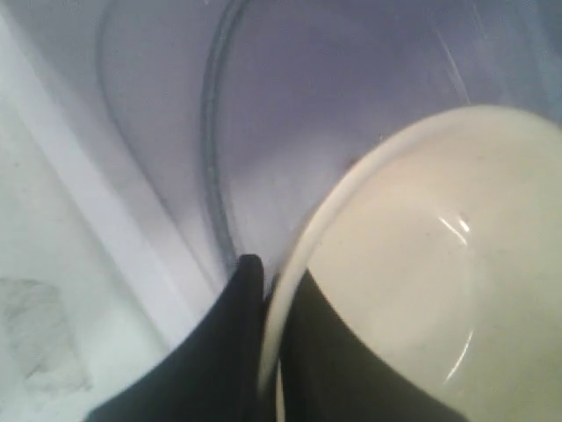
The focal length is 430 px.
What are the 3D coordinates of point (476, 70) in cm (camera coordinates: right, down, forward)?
(14.9, -9.2, 33.2)

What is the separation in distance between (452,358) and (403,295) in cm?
3.1

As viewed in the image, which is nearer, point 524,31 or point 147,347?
point 147,347

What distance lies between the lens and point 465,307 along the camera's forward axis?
16.4cm

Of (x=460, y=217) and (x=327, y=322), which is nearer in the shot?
(x=327, y=322)

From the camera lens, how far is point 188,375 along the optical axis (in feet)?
0.23

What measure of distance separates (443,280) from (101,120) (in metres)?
0.14

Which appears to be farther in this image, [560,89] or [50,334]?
[560,89]

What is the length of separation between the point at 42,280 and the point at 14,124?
61 mm

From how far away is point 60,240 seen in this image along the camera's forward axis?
0.577 feet

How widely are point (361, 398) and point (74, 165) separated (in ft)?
0.50

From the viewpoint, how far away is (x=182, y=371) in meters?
0.07

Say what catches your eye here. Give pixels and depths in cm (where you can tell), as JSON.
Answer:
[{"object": "cream bowl", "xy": [421, 265], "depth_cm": 16.0}, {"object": "glass turntable", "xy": [290, 115]}]

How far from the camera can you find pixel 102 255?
185mm

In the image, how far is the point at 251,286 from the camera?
0.349 ft

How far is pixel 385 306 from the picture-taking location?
156 millimetres

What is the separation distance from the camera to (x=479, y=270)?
0.16 m

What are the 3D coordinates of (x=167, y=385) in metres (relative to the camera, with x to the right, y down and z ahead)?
(-0.017, 0.029, 0.066)
